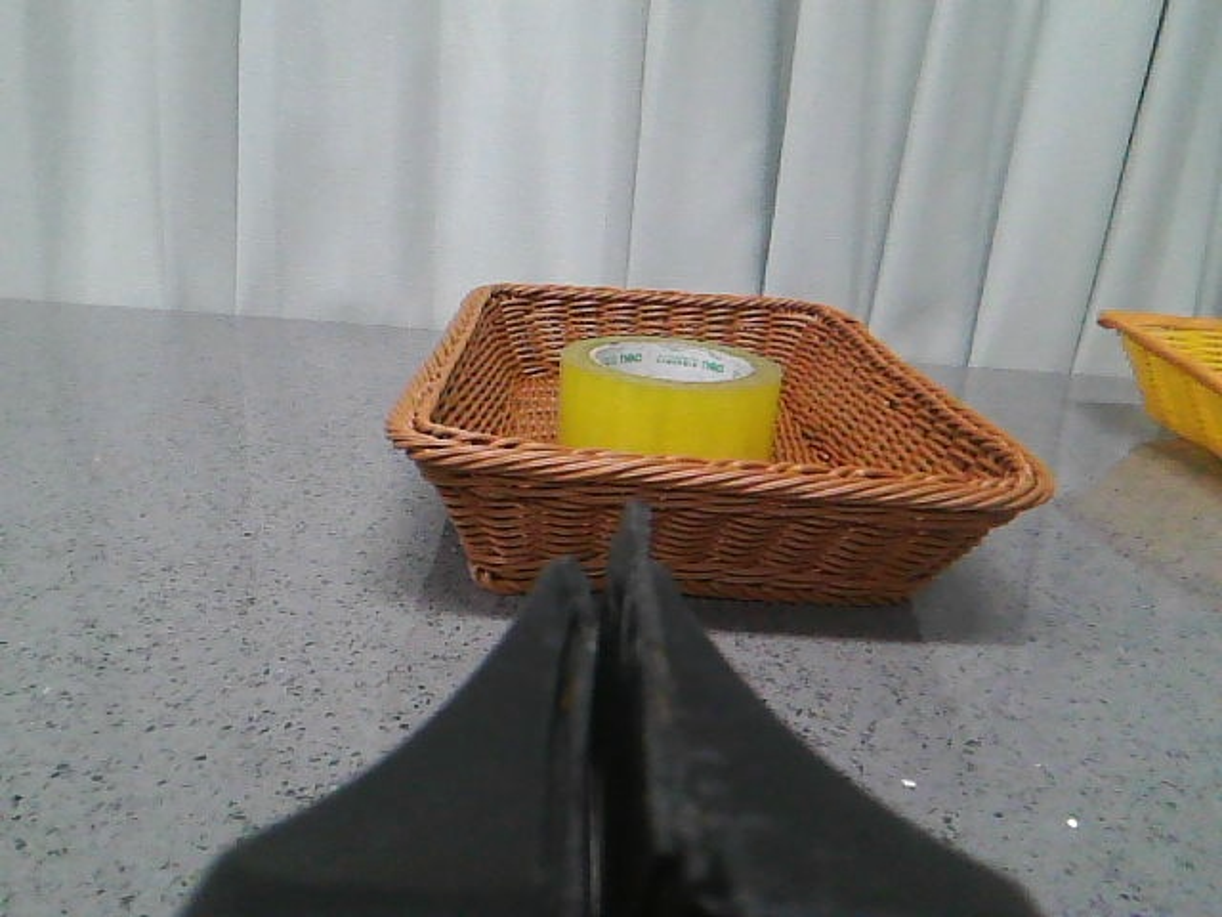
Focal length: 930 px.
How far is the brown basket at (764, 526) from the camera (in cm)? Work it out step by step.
Actual size ≈ 24.0 cm
Edge pixels: (388, 434), (1036, 457)
Size in pixels = √((1036 − 388)² + (457 − 434)²) = 648 px
Distance = focal length × actual size / size in pixels = 930 × 24.0 / 648 = 34.4 cm
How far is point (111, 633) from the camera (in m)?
0.31
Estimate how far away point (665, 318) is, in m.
0.63
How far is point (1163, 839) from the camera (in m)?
0.26
